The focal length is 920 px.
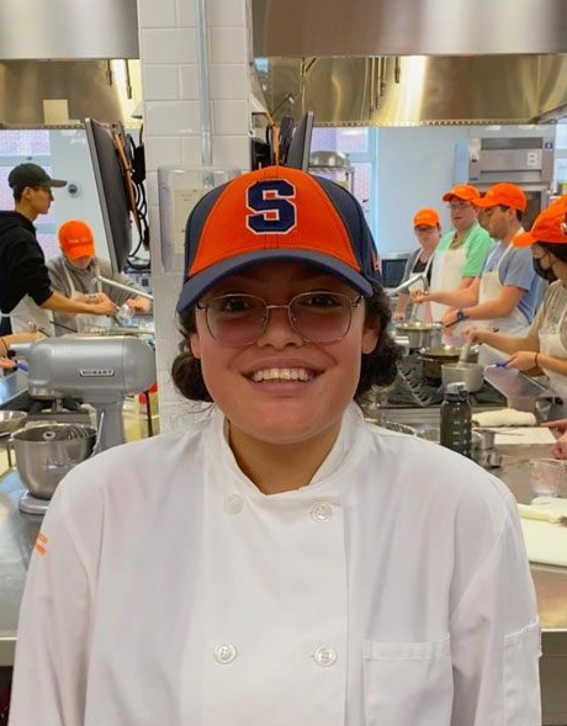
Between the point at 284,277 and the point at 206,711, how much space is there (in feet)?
1.46

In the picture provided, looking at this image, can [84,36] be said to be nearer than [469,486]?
No

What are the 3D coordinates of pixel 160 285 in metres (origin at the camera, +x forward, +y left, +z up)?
(2.33, 0.31, 0.19)

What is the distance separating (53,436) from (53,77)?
2957 mm

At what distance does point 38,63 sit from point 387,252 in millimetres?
4681

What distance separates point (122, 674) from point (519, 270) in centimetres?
415

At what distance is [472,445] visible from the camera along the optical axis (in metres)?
2.37

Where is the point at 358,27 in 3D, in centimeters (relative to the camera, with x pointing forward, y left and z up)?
(342, -27, 122)

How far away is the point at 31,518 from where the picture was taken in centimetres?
205

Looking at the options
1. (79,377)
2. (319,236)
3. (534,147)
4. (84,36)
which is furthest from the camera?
(534,147)

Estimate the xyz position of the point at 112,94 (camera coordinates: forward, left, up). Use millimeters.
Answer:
(4602, 834, 1312)

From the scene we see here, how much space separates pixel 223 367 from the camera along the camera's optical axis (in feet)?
3.05

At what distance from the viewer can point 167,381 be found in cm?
240

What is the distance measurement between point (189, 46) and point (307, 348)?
5.15 ft

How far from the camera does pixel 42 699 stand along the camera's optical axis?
0.97 m

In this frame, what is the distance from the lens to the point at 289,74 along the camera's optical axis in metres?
4.51

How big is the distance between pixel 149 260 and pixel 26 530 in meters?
0.79

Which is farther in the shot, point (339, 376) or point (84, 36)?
point (84, 36)

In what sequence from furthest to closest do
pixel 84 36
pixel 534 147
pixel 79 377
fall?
pixel 534 147 → pixel 84 36 → pixel 79 377

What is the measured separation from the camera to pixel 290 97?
443 centimetres

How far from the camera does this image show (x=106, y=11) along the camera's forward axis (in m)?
3.55

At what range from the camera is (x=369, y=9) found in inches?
133
